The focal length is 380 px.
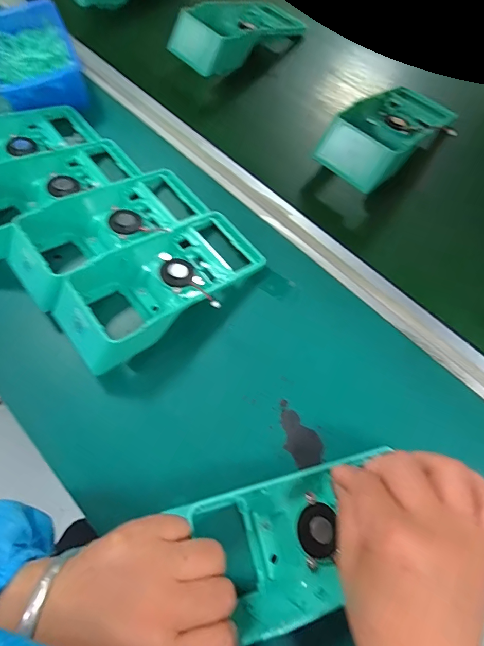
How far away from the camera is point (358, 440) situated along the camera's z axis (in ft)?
1.069

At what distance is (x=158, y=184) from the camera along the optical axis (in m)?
0.408

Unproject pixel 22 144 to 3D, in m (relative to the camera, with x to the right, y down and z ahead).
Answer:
(-0.247, -0.201, 0.408)

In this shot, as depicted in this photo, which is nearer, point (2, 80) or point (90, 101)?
point (2, 80)

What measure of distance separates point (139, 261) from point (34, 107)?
24.5cm

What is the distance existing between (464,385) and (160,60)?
534 mm

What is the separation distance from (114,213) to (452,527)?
0.363 meters

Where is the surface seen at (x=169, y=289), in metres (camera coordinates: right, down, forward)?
(-0.066, -0.031, 0.343)

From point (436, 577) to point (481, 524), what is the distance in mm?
45

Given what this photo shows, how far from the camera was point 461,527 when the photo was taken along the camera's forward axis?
0.722ft

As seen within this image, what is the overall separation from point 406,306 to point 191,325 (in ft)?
0.681

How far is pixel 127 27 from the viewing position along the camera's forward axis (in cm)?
53.5

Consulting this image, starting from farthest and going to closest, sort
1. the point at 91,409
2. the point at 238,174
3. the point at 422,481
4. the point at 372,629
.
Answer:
the point at 238,174
the point at 91,409
the point at 422,481
the point at 372,629

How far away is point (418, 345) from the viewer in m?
0.359

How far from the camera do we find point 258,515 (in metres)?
0.292

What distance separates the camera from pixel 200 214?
1.262 feet

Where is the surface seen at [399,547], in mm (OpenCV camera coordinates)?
(81, 116, 207)

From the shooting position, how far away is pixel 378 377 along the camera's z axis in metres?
0.350

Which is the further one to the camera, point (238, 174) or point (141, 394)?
point (238, 174)

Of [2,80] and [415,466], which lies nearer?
[415,466]

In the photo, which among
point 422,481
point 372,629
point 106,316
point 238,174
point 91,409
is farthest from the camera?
point 238,174

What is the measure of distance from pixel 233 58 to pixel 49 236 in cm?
32.4

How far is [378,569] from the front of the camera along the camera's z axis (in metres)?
0.211
